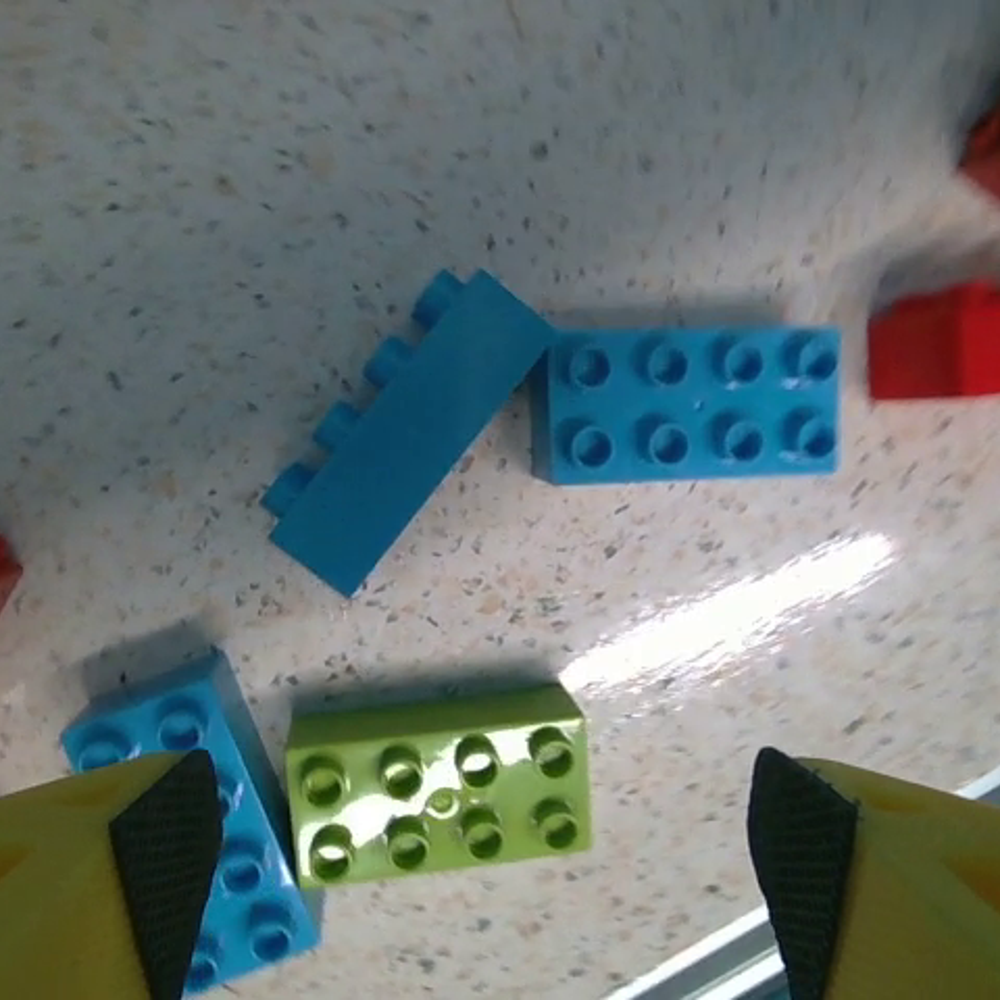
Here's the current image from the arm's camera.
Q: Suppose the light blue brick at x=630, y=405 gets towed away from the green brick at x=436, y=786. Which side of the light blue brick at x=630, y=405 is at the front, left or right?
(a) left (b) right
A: b
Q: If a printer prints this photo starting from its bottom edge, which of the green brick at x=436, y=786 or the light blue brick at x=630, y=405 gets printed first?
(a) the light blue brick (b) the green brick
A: b
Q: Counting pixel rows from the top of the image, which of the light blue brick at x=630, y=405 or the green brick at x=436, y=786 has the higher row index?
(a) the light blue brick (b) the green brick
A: b
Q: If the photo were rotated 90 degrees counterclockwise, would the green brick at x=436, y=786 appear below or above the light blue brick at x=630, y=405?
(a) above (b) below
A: b
